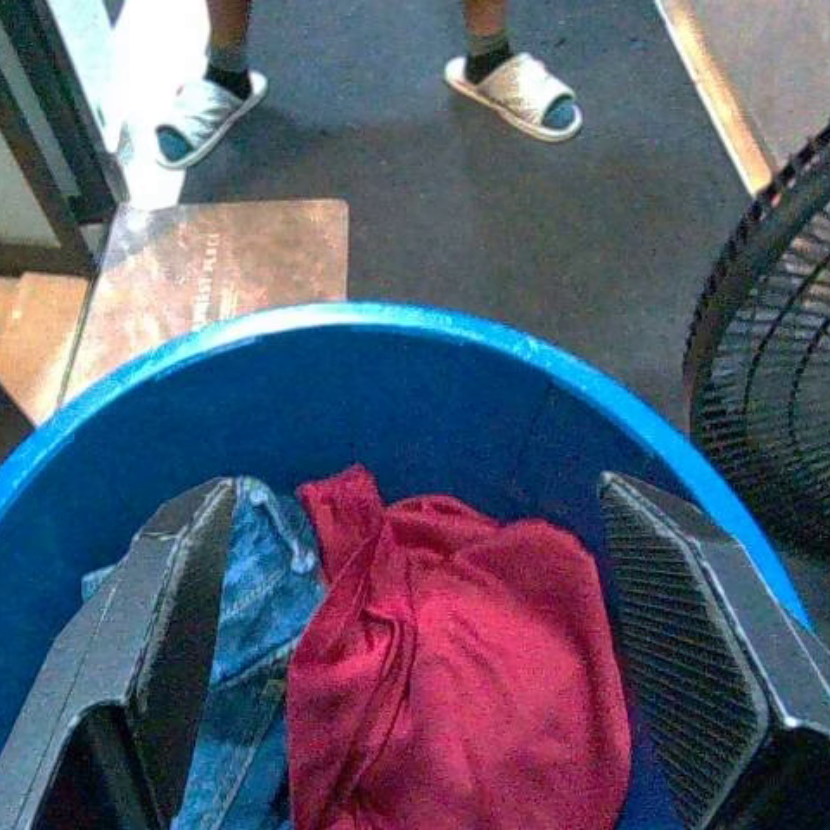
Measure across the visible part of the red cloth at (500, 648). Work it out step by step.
Real size ≈ 14.3 cm
Opposite edges: (298, 648), (611, 648)
Size in the image = 611 - 298 = 313 px
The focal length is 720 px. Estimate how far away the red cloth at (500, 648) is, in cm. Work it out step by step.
Distance = focal length · real size / size in the image = 720 · 14.3 / 313 = 32.9 cm
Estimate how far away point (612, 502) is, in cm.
10.8
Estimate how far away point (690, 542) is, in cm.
8.6
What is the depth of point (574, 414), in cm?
29.5
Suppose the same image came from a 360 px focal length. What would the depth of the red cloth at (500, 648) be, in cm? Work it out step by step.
Distance = focal length · real size / size in the image = 360 · 14.3 / 313 = 16.4 cm
